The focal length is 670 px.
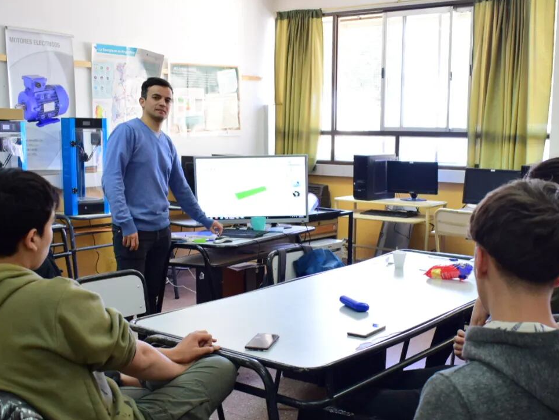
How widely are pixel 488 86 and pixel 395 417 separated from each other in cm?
445

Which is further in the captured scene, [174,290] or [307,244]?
[174,290]

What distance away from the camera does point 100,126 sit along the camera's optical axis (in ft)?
16.8

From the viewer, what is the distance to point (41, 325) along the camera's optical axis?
137 centimetres

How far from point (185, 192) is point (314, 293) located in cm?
154

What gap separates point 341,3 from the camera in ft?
22.5

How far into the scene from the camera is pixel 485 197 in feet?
3.79

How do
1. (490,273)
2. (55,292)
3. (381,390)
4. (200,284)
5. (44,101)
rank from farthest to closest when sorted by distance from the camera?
(44,101)
(200,284)
(381,390)
(55,292)
(490,273)

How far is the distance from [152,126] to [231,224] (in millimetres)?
971

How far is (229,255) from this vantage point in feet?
13.1

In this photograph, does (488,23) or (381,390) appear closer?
(381,390)

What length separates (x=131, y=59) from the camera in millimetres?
5717

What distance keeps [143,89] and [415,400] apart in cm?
236

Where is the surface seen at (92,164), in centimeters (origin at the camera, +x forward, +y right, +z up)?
(527, -144, 35)

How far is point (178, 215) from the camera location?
239 inches

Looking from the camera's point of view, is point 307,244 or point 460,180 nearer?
point 307,244

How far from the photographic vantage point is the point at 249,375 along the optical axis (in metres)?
3.63

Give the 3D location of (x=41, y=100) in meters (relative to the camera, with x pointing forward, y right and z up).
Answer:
(5.07, -1.76, 0.80)

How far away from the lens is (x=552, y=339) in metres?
0.97

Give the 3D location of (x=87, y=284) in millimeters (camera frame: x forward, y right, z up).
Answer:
(2349, -667, -260)

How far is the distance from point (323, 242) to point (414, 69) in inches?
106

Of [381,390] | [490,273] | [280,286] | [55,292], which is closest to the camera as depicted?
[490,273]

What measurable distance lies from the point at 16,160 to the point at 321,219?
2164mm
